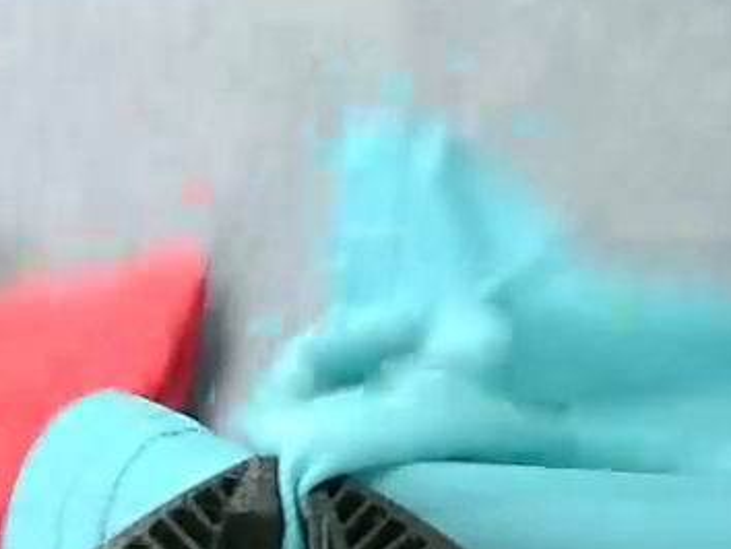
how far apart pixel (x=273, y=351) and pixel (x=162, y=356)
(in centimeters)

I'd say 4.1cm.

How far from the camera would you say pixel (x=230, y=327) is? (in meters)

Roughly 0.280m.

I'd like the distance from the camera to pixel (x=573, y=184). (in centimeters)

Roughly 29.0cm from the viewpoint.

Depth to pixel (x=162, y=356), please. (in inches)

Depth: 9.7in.

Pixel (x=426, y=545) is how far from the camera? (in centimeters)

About 10.8cm from the camera.

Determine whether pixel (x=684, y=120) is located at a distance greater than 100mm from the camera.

yes

